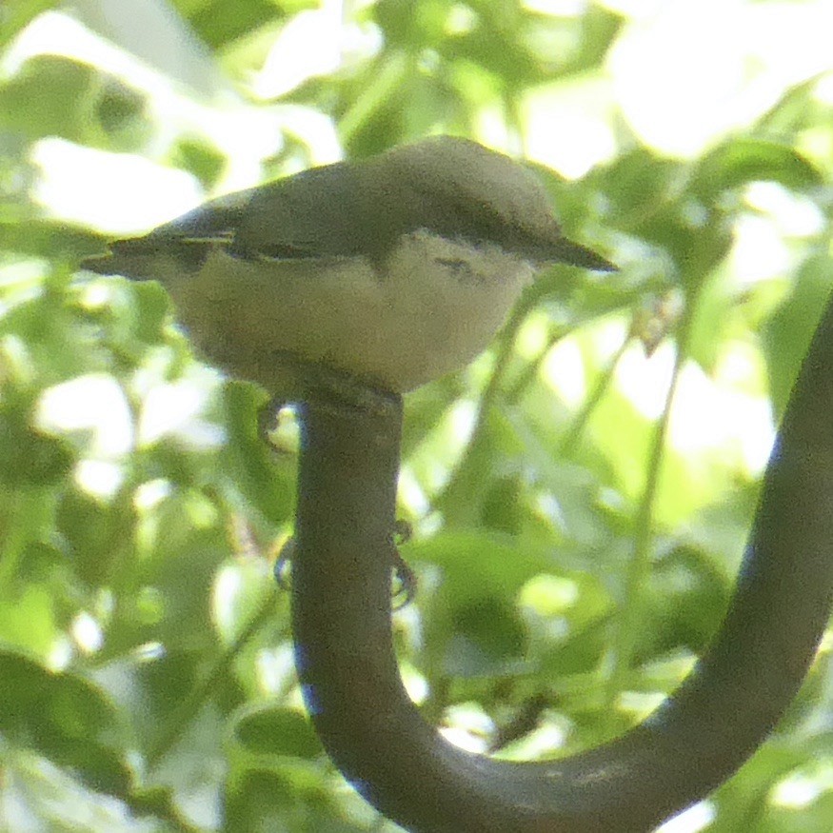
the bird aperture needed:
4.4 cm.
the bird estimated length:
10.0 cm.
